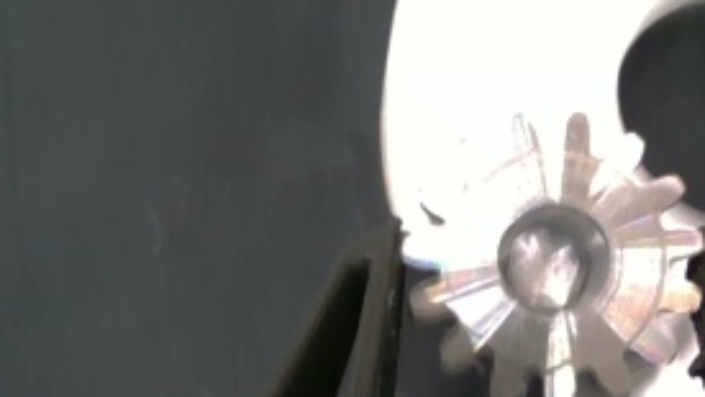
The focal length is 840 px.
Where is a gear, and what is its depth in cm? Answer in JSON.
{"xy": [552, 247], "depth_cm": 11.3}
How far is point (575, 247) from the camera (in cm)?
11.3
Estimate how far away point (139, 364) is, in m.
0.164
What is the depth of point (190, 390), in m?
0.165
